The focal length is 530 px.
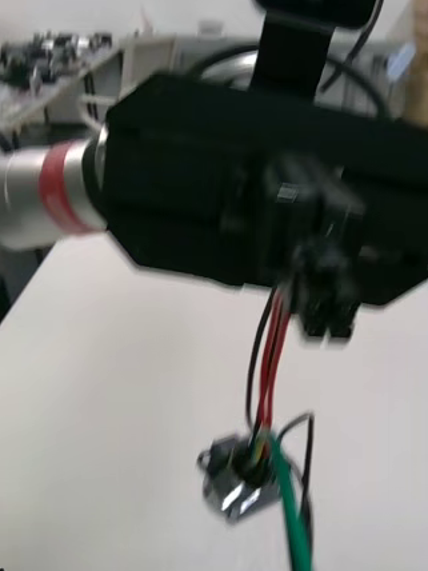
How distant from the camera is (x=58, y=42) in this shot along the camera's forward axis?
14.215 ft

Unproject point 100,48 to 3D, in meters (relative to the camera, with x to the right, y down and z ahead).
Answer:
(-0.937, -1.966, 4.609)

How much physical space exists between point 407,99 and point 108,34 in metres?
2.847

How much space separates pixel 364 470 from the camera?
1.862 feet

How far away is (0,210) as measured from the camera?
0.393 metres

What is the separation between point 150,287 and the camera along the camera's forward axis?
0.964 metres

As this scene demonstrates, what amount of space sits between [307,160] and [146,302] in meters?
0.773

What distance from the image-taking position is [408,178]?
16.9 centimetres

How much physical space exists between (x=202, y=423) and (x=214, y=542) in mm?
171

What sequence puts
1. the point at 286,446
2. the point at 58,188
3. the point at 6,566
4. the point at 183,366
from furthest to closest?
the point at 183,366 → the point at 286,446 → the point at 6,566 → the point at 58,188

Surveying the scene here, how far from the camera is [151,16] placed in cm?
496.0

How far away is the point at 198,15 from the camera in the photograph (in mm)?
4912

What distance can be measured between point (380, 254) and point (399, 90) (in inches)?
217.27

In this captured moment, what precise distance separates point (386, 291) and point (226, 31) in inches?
207.97

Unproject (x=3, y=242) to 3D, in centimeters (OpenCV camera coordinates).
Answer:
(-16.0, -3.2, 41.4)

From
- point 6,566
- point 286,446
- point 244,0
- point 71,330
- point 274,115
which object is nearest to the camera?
point 274,115

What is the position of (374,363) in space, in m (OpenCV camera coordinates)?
(0.233, 0.114, 0.745)

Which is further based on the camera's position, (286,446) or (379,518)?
(286,446)

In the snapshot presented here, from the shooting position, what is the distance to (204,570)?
1.528ft

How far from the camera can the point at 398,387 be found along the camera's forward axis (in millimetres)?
698

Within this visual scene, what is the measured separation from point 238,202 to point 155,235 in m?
0.029

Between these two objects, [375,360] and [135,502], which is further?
[375,360]
